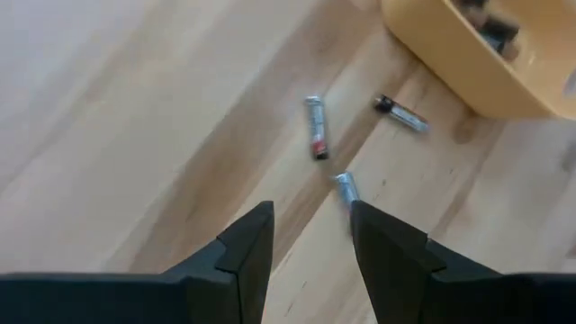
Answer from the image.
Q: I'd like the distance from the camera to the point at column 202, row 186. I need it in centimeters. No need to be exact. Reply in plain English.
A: The point at column 202, row 186 sits about 19cm away.
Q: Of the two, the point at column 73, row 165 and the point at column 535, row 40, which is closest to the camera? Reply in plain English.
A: the point at column 73, row 165
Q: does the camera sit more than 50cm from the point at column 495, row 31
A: no
